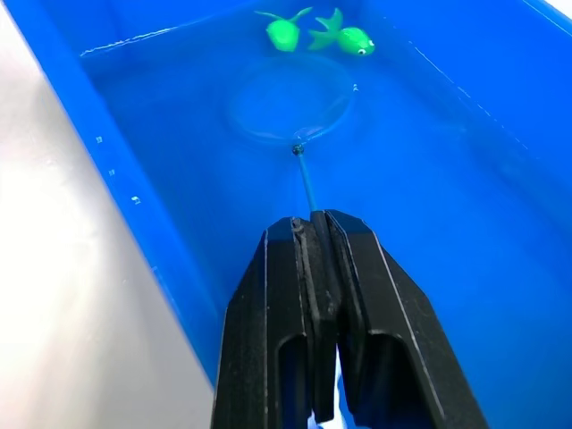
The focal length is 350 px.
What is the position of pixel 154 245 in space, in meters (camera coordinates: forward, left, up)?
(0.087, 0.033, -0.008)

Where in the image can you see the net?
(288, 98)

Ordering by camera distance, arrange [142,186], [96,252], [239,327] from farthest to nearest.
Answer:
[96,252] > [142,186] > [239,327]

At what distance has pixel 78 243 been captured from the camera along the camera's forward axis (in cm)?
16.0

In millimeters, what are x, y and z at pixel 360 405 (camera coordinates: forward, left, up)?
(64, -14, -35)

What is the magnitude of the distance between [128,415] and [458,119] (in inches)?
8.12

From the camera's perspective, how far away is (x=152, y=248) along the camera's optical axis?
0.284 ft

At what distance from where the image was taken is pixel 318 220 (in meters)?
0.084

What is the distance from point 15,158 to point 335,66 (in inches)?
7.00

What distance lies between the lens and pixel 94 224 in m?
0.164

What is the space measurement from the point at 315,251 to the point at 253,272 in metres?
0.014

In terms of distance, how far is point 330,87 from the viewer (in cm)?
19.1

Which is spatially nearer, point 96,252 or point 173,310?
point 173,310

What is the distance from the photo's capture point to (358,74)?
198 mm

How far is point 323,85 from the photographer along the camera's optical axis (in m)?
0.191

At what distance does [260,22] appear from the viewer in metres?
0.208
